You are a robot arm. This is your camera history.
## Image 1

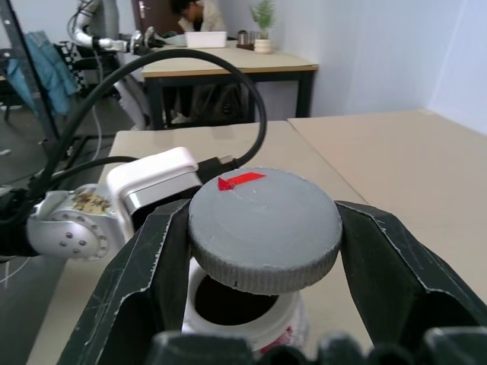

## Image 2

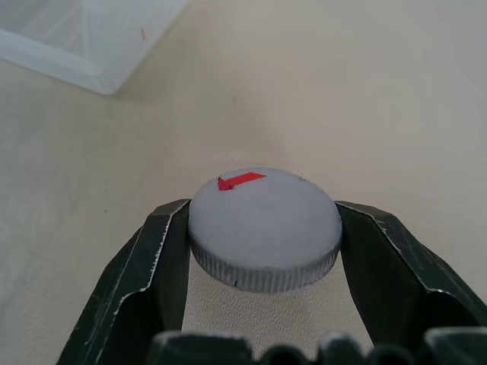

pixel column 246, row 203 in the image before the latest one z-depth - 9.8 centimetres
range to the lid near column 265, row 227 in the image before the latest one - 8.8 centimetres
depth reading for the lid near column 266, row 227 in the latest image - 8.2 centimetres
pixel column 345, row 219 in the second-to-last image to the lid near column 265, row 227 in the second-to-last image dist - 2.5 centimetres
